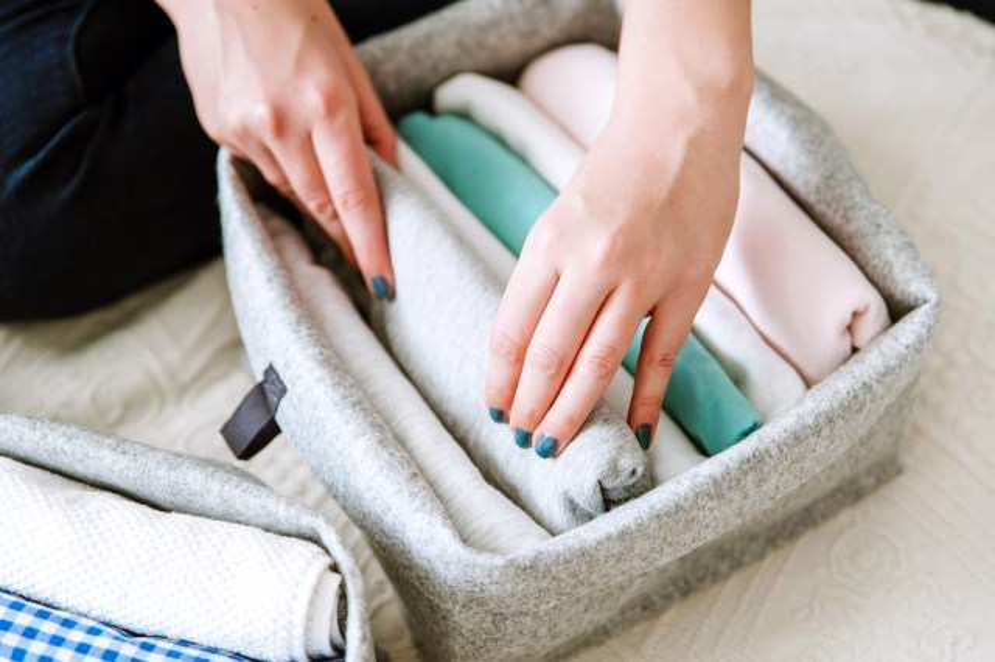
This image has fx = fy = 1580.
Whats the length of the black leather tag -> 43 millimetres.
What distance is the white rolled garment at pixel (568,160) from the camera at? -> 777 millimetres.
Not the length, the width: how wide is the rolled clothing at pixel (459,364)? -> 57 millimetres.
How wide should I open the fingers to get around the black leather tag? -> 22 millimetres.
